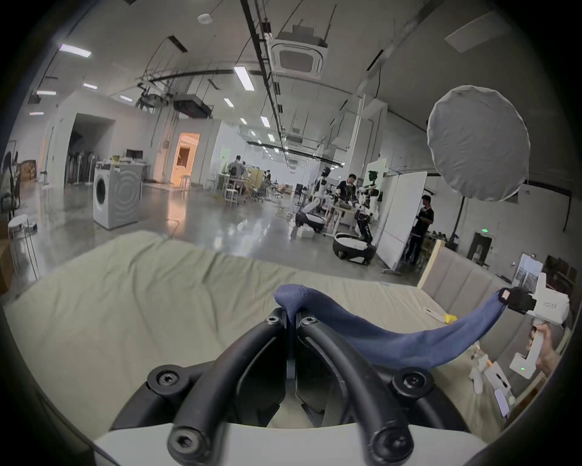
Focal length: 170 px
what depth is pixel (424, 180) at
Depth: 81.0 in.
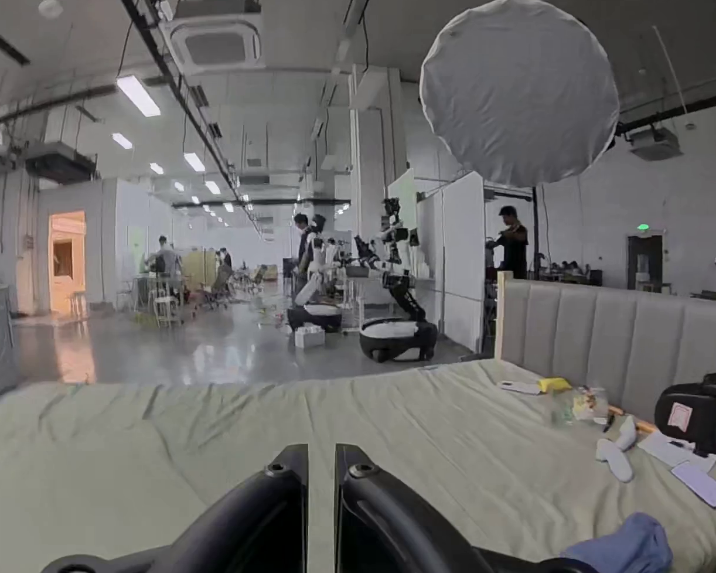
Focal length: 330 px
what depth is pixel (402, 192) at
Depth: 174.3 in.
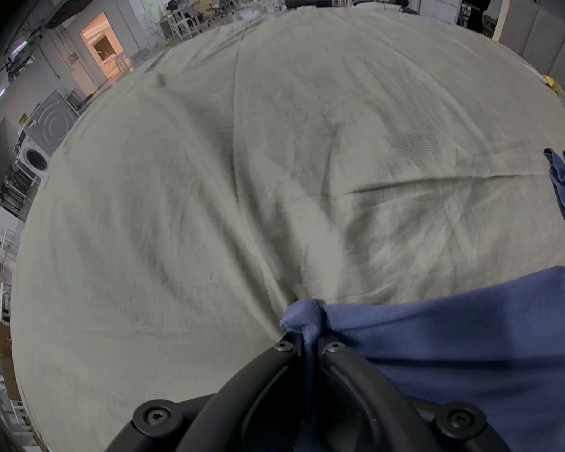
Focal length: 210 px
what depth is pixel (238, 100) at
Depth: 6.5 in.
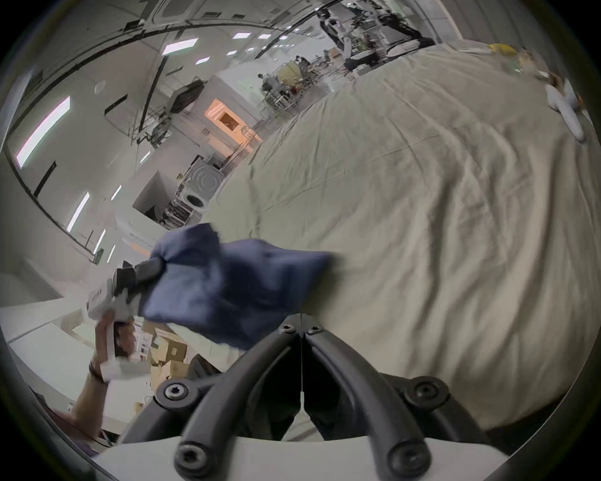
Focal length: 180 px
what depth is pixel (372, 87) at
Depth: 17.3 in.
